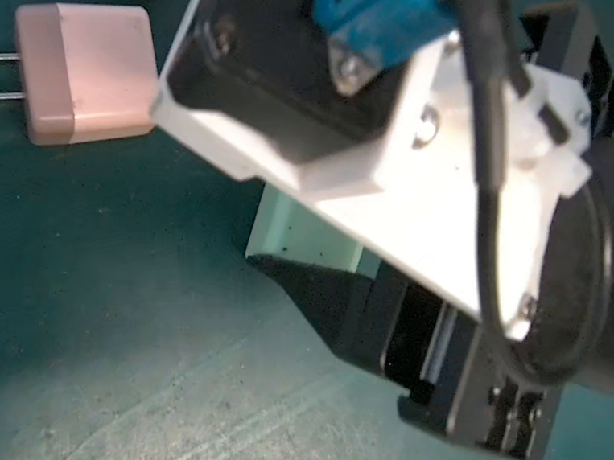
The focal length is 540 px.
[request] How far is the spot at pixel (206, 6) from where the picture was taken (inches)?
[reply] roughly 3.0 in
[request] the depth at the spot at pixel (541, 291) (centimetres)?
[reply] roughly 12.8 cm
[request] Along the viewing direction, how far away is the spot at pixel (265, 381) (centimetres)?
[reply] roughly 22.2 cm
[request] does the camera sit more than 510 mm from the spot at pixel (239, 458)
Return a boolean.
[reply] false
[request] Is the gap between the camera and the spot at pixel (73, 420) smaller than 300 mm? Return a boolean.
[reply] true
